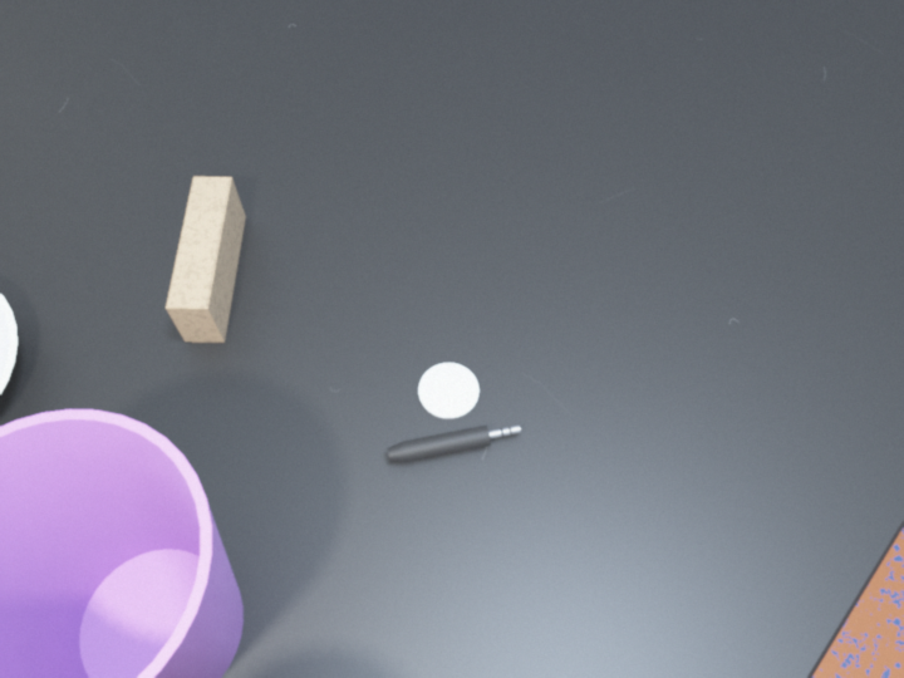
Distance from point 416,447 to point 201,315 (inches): 4.2 inches
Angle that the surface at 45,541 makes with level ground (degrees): 82°
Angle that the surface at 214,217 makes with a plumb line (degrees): 90°
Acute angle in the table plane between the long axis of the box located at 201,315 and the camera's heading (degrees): 1°
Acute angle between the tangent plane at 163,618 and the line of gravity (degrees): 90°
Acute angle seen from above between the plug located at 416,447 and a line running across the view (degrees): 12°
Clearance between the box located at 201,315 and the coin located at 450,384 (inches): 3.5 inches
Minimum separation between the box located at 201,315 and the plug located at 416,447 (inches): 3.5 inches
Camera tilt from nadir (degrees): 28°
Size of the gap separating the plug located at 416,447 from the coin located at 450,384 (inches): 0.3 inches
